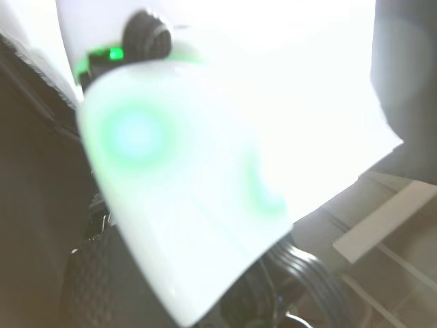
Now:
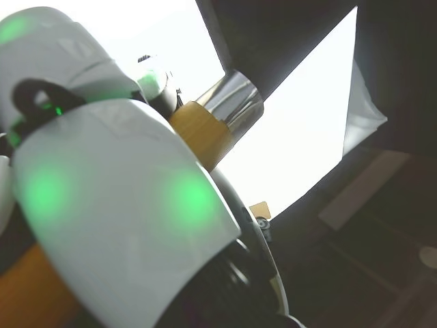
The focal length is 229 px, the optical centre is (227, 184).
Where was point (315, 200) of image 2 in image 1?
[332, 229]
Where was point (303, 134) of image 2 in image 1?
[318, 146]
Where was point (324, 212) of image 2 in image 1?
[340, 243]
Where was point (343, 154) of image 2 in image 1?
[358, 172]
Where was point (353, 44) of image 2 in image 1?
[368, 67]
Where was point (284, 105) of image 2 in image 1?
[302, 115]
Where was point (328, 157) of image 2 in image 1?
[342, 173]
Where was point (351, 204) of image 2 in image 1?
[369, 237]
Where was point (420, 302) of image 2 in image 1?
out of view
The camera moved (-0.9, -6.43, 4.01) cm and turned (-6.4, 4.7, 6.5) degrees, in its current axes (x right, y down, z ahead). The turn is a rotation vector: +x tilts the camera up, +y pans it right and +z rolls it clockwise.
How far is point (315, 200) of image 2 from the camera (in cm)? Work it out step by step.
Match in image 1: (332, 229)
Lens distortion: small
Without the rotation = (332, 229) rotated by (6.4, -4.7, -6.5) degrees = (312, 191)
Parallax in y = 191 − 200 = -9 px, too small to triangulate
Depth by eye ≈ 192.1 cm
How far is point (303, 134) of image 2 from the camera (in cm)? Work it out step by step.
Match in image 1: (318, 146)
Lens distortion: small
Without the rotation = (318, 146) rotated by (6.4, -4.7, -6.5) degrees = (293, 111)
Parallax in y = 111 − 134 = -23 px
Pixels from centre = 111 − 184 = -73 px
Depth = (focal length × move down − pixels from centre × move ahead) / parallax = (229 × (-6.43) − (-73) × 4.01) / (-23) = (-1472.47 − (-292.73)) / (-23) = -1179.74 / (-23) = 51.3 cm
